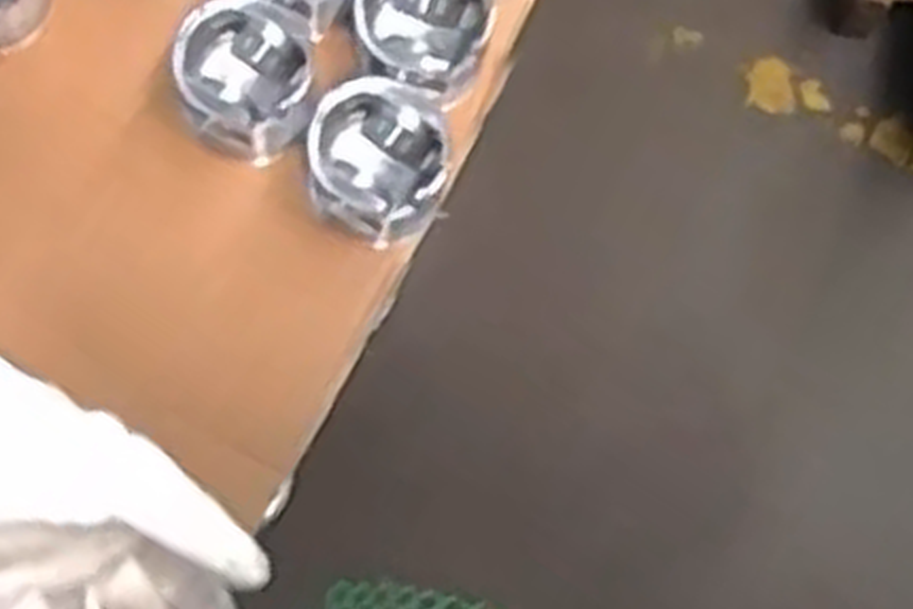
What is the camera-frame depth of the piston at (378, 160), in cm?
115.7
